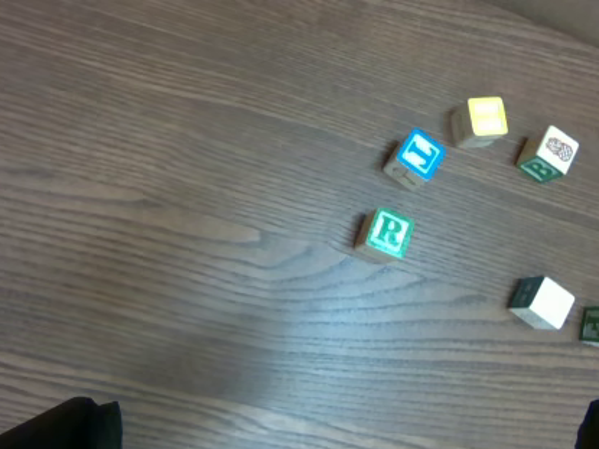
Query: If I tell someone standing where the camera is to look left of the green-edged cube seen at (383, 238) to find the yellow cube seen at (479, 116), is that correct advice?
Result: no
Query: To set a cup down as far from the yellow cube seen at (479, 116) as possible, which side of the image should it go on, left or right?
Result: left
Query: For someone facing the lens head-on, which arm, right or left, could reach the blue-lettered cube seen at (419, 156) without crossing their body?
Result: left
